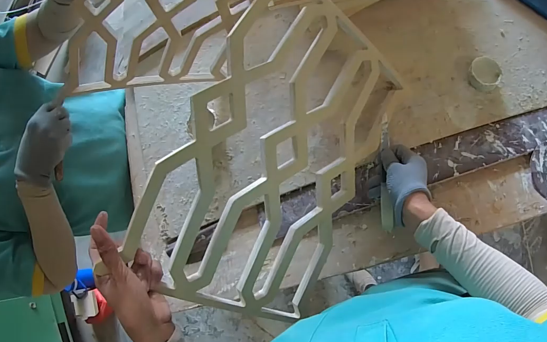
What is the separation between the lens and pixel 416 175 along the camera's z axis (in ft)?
1.37

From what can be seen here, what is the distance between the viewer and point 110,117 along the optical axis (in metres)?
0.69

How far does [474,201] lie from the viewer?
462mm

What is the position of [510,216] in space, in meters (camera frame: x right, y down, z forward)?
(0.390, 0.064, 0.430)

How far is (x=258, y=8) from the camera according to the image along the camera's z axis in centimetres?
35.8

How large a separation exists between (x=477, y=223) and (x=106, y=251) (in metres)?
0.53

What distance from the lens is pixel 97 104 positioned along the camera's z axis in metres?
0.66

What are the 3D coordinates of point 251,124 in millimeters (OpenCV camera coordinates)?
(-44, -88, 616)

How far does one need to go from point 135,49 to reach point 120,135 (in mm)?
301

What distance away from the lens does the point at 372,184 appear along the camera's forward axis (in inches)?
19.73

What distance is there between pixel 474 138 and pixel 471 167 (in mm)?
58

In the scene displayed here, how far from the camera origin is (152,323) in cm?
28.6

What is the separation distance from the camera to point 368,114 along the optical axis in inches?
21.63

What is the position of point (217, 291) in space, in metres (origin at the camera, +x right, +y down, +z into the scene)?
(-0.110, 0.218, 0.572)

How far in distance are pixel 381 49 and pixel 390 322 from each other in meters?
0.48

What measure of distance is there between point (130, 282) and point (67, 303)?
72.38 inches

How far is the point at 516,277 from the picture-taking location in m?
0.30
